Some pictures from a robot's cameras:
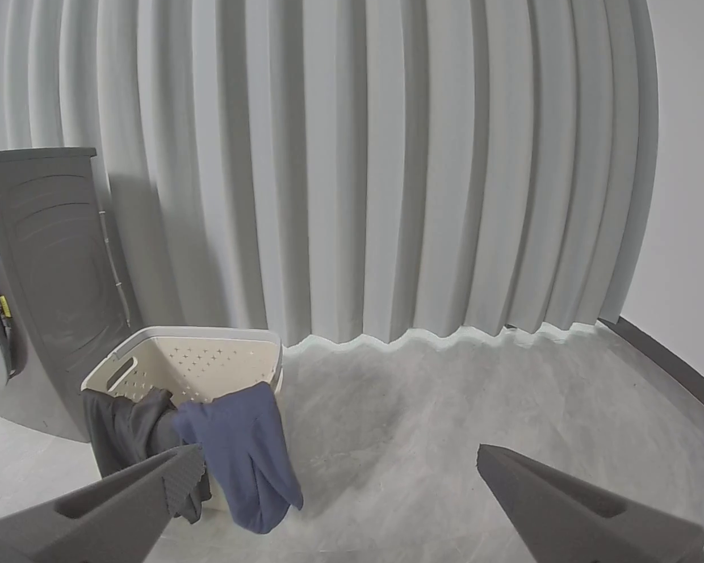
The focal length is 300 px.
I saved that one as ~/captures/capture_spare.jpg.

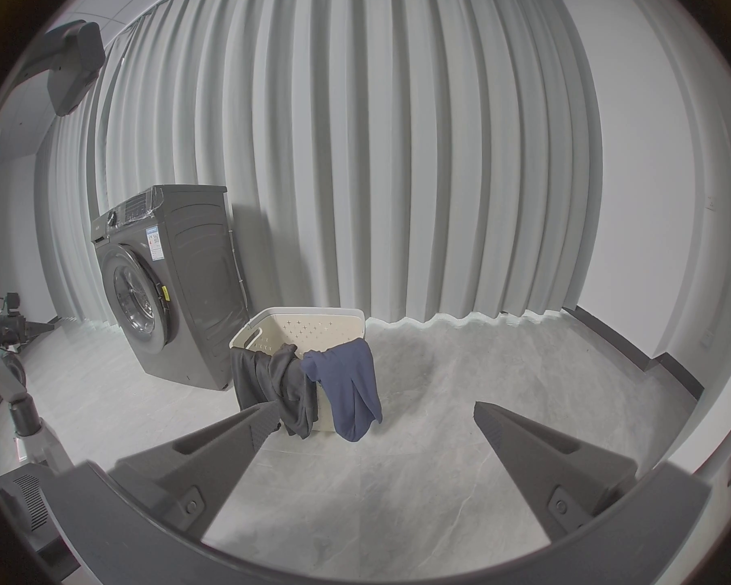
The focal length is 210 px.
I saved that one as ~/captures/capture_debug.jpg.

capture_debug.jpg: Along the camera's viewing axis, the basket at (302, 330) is 75.5 centimetres out.
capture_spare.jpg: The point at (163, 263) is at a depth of 104.0 centimetres.
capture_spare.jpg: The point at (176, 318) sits 110.7 centimetres from the camera.
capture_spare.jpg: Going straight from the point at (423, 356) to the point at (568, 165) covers 93.5 centimetres.
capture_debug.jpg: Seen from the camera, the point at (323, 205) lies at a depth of 99.3 centimetres.
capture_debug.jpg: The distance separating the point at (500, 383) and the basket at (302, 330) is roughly 84.8 centimetres.
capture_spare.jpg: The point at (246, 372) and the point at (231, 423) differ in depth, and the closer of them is the point at (231, 423).
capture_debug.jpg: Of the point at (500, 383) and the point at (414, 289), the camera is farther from the point at (414, 289).
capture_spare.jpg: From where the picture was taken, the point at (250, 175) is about 95.9 centimetres away.
